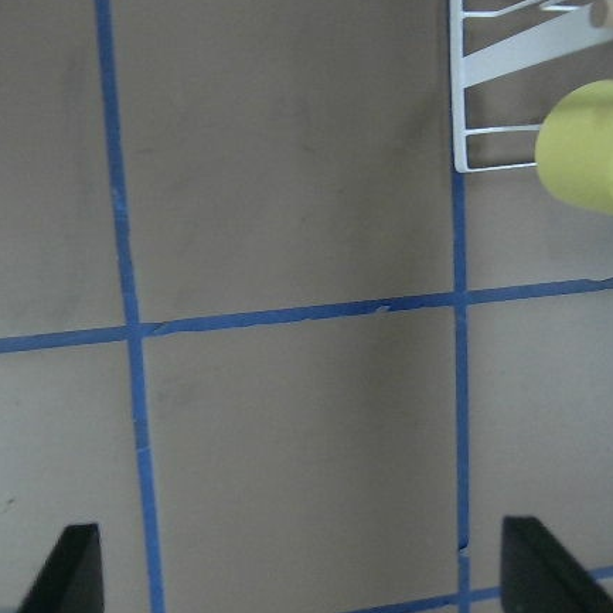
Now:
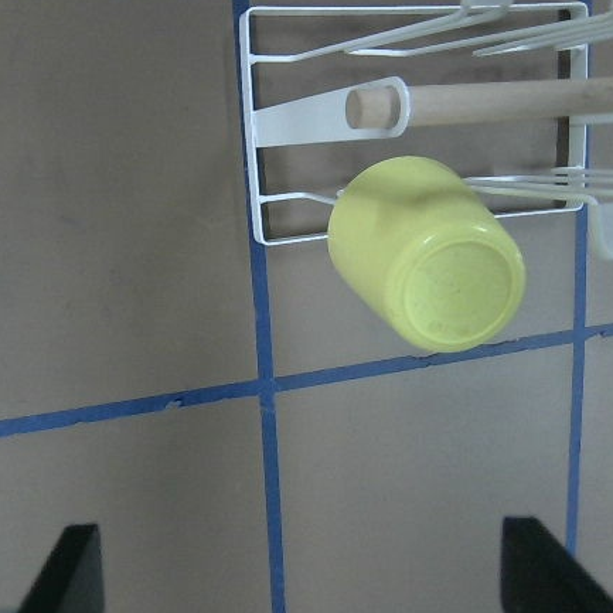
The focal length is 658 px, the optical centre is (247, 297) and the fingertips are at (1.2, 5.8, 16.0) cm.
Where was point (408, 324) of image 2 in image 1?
out of view
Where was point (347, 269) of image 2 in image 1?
[560, 169]
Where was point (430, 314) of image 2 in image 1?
out of view
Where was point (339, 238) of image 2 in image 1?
[551, 146]
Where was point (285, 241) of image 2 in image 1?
[483, 169]
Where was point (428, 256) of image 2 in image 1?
out of view
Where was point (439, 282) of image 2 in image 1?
out of view
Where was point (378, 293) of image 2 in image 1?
[598, 174]
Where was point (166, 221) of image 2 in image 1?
[383, 152]
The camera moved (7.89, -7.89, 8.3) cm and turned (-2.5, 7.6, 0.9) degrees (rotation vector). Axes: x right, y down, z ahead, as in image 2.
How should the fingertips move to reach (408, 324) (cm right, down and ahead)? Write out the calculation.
In image 1: out of view, so can't triangulate
Depth by eye ≈ 26.3 cm
Right of the camera = (x − centre x) × depth / focal length = (408 − 247) × 26.3 / 658 = 6.4 cm
Down from the camera = (y − centre y) × depth / focal length = (324 − 297) × 26.3 / 658 = 1.1 cm
From the fingertips = (right, down, depth) − fingertips = (6.4, 1.1, 26.3) − (1.2, 5.8, 16.0) = (5.2, -4.7, 10.3) cm
Between the fingers? no
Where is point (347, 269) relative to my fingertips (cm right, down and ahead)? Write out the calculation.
In image 1: (560, 169)
Lens distortion: small
With the camera's turn undone = (560, 169) rotated by (2.5, -7.6, -0.9) degrees = (459, 142)
Parallax in y = 142 − 269 = -127 px
Pixels from centre = 142 − 297 = -155 px
Depth = (focal length × move down − pixels from centre × move ahead) / parallax = (658 × (-7.89) − (-155) × 8.3) / (-127) = (-5191.62 − (-1286.5)) / (-127) = -3905.12 / (-127) = 30.7 cm
Right of the camera = (x − centre x) × depth / focal length = (347 − 247) × 30.7 / 658 = 4.7 cm
Down from the camera = (y − centre y) × depth / focal length = (269 − 297) × 30.7 / 658 = -1.3 cm
From the fingertips = (right, down, depth) − fingertips = (4.7, -1.3, 30.7) − (1.2, 5.8, 16.0) = (3.5, -7.1, 14.7) cm
Between the fingers? no
